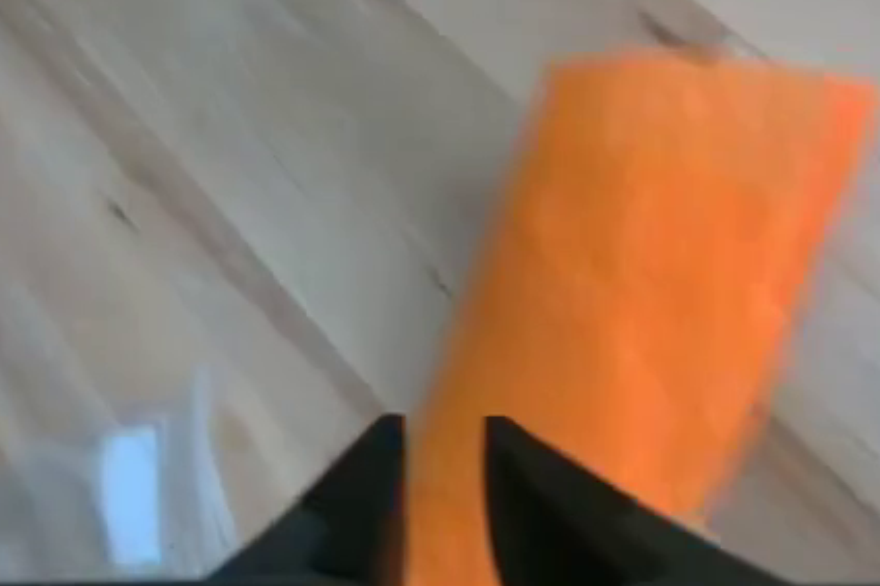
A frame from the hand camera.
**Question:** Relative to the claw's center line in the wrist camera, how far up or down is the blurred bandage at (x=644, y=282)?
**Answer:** Up 0.016 meters.

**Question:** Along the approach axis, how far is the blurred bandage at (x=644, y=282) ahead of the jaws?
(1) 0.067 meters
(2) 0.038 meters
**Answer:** (2)

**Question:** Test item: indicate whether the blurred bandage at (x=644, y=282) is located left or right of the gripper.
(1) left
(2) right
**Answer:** (2)

